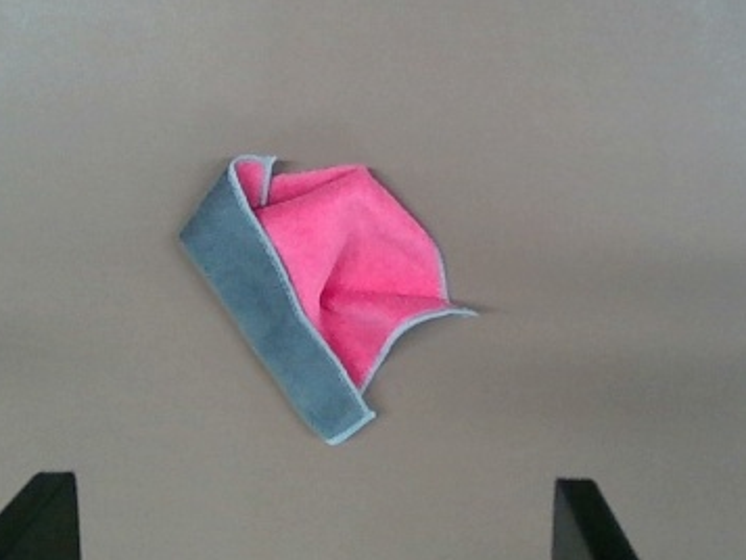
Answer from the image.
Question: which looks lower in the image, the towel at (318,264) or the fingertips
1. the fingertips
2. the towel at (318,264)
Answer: 1

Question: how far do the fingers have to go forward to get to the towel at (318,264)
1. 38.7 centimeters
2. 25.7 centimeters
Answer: 1

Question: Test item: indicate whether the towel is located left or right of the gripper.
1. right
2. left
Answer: 2

